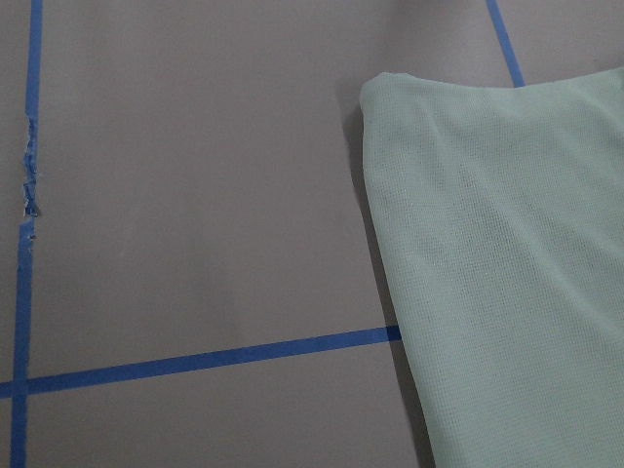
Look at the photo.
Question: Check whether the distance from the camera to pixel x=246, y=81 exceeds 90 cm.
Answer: nope

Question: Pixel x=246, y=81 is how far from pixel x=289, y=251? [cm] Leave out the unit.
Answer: 14.8

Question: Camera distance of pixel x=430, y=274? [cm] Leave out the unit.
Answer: 32.5

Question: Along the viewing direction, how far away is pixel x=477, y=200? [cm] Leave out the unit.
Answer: 34.8

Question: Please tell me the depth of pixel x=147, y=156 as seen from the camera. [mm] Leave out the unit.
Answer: 346

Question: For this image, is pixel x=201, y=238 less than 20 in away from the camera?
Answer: yep

